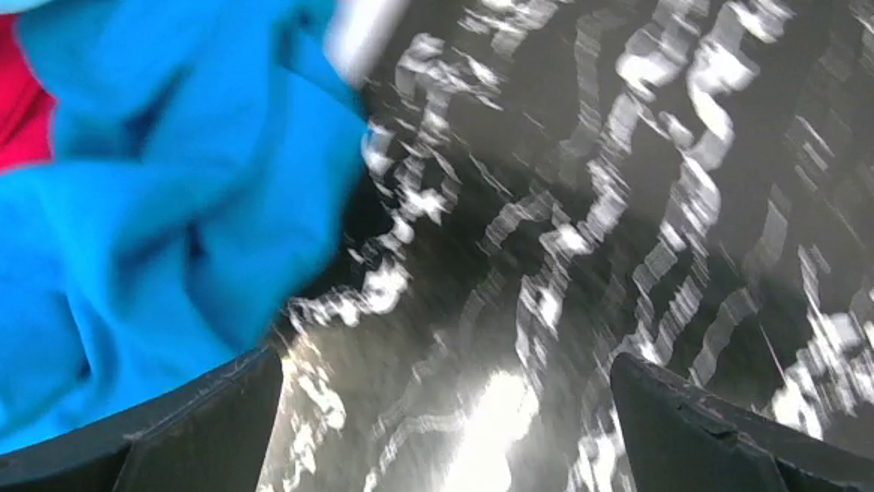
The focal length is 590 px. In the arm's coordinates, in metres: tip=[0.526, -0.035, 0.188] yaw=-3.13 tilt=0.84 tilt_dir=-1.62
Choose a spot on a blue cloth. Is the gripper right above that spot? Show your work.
Blue cloth: pixel (137, 260)
Spot straight below the gripper: (427, 322)
Error right in the picture ≈ -0.092 m
Error up in the picture ≈ 0.028 m
Picture right, in the arm's axes = (cos(yaw), sin(yaw)) = (cos(-3.13), sin(-3.13)) = (-1.000, -0.012)
Picture up, in the arm's axes = (-sin(yaw), cos(yaw)) = (0.012, -1.000)
Move = error right × picture right + error up × picture up = -0.092 × (-1.000, -0.012) + 0.028 × (0.012, -1.000) = (0.092, -0.027) m
Target = tip + move = (0.526, -0.035) + (0.092, -0.027) = (0.618, -0.062) m
Distance to move = √(0.092² + (-0.027)²) = 0.096 m
Lined up (within 0.02 m)? 0.096 ≥ 0.02, so no
